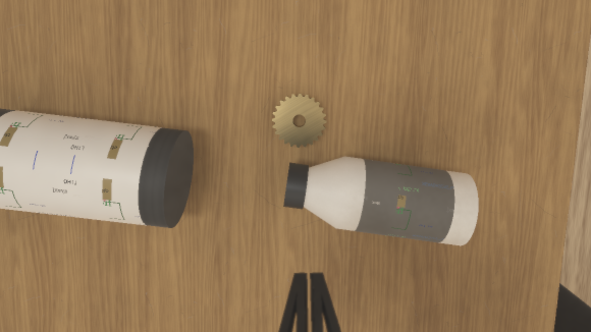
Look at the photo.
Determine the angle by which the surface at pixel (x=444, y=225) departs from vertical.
76 deg
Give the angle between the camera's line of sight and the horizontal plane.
78 deg
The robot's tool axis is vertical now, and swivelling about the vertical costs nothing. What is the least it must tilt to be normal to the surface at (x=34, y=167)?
9 deg
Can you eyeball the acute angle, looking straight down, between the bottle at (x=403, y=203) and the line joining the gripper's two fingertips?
9 deg
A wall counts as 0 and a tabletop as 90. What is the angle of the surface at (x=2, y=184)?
76 deg
